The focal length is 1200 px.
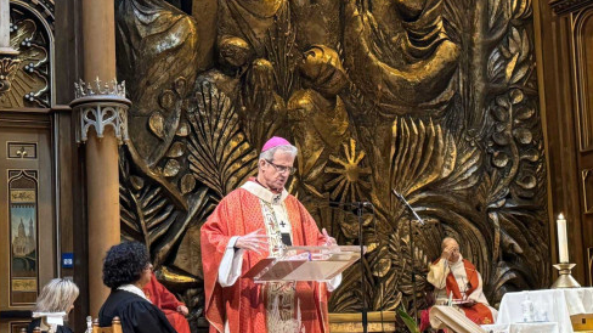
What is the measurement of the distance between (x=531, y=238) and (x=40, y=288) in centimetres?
577

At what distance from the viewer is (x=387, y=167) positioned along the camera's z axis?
1296cm

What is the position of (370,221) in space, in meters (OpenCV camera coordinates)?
(0.77, 0.58, 12.59)

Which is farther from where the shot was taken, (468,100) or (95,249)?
(468,100)

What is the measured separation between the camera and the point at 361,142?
12.8 metres

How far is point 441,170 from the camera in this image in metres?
13.2

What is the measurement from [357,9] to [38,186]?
168 inches

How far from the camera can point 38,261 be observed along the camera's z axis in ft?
34.0

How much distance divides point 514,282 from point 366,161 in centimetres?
219

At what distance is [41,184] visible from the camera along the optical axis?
10502 mm

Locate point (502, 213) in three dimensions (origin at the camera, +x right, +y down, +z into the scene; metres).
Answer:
(2.29, 0.52, 13.39)

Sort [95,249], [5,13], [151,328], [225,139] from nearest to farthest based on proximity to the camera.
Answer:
[151,328] → [5,13] → [95,249] → [225,139]

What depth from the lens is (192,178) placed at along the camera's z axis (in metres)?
11.7

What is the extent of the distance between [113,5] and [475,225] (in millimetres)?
4904

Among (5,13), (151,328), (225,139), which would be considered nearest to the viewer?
(151,328)

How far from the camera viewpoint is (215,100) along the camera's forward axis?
12.0 metres

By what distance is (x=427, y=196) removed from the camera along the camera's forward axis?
13.0 meters

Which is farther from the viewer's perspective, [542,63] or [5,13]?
[542,63]

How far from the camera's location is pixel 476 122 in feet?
44.3

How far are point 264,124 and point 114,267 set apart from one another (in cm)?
545

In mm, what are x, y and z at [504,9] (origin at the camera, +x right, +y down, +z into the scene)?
(2385, -1801, 13815)

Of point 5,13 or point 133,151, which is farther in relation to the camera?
point 133,151

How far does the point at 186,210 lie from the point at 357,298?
2.05m
